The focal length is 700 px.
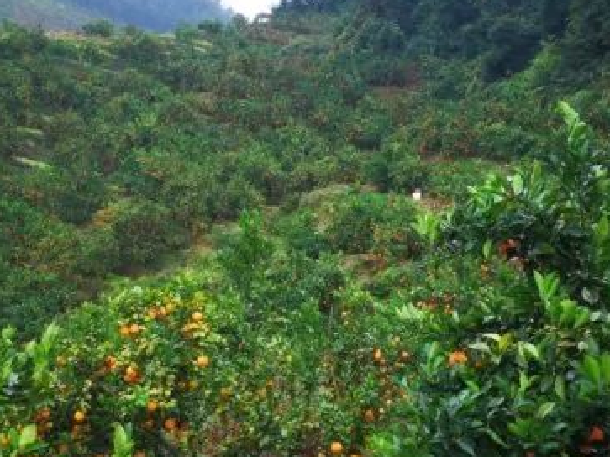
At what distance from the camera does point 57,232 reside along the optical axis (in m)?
15.8

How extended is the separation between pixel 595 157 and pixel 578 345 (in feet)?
4.14

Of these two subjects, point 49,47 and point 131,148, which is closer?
point 131,148

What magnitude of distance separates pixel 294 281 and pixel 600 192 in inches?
353

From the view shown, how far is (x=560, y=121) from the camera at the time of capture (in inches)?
805

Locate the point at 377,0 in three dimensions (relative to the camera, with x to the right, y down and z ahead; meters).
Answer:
(4.28, -13.39, 41.62)

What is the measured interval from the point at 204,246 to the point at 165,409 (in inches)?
476

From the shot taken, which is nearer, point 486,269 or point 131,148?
point 486,269

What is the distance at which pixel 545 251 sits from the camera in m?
3.12

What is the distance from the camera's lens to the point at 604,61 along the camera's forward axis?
76.4 feet

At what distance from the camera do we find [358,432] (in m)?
5.80

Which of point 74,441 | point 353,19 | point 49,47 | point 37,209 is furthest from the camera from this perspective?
point 353,19

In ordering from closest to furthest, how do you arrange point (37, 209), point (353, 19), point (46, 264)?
point (46, 264)
point (37, 209)
point (353, 19)

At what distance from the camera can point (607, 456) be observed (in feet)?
8.53

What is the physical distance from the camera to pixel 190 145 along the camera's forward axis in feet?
74.7

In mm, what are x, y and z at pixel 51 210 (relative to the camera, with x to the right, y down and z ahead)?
(-6321, -429, 17533)

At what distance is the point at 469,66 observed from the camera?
102ft

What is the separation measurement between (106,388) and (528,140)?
16.6m

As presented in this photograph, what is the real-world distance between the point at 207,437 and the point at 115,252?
10358mm

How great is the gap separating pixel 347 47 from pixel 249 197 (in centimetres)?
1996

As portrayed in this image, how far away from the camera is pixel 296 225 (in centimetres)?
1591

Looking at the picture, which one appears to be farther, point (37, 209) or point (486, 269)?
point (37, 209)

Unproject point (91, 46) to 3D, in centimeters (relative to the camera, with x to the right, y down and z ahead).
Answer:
(-924, -789, 3080)
